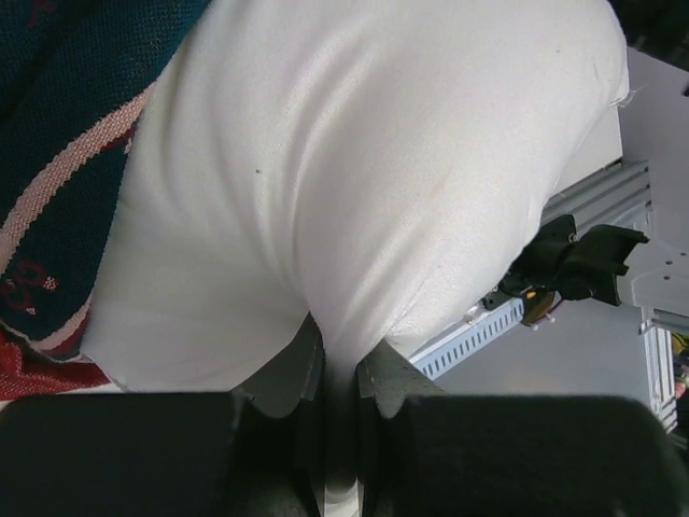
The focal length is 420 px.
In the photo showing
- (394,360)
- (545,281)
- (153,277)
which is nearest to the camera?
(394,360)

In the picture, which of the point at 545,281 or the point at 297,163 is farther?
the point at 545,281

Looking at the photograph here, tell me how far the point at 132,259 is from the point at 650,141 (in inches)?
31.79

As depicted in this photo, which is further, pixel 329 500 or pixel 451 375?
pixel 451 375

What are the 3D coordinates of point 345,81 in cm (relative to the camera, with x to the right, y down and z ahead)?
(-0.1, -5.1, 11.7)

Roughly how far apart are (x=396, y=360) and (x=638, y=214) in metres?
0.795

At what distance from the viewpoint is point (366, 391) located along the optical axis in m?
0.076

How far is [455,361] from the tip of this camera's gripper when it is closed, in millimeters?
456

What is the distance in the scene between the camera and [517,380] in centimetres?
63.4

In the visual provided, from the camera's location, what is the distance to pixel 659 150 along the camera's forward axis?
67.6 centimetres

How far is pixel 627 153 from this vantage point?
2.343 feet

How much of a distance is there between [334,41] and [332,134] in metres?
0.026

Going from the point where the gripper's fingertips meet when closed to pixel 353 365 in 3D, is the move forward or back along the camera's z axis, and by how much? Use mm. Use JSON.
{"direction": "back", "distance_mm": 52}

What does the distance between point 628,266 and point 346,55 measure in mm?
459

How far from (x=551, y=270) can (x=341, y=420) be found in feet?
1.717

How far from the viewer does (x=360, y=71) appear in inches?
4.60

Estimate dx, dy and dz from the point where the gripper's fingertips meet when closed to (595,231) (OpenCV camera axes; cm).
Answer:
(30.4, -5.9, 36.0)

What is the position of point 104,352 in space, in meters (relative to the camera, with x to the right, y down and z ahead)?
(-0.089, 0.032, 0.154)

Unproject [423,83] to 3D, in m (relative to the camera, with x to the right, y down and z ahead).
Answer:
(0.021, -0.049, 0.115)

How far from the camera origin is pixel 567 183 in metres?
0.627

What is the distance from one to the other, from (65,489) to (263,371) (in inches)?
2.32

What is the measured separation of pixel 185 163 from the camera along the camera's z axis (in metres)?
0.122

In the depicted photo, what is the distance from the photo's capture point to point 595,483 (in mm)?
30

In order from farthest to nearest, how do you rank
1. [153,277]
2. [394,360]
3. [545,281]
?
[545,281] > [153,277] > [394,360]

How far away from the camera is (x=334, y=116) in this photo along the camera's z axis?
0.385 feet

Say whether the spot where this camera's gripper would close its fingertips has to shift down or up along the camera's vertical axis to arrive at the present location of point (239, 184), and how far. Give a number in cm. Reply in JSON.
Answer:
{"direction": "up", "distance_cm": 4.1}

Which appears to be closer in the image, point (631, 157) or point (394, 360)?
point (394, 360)
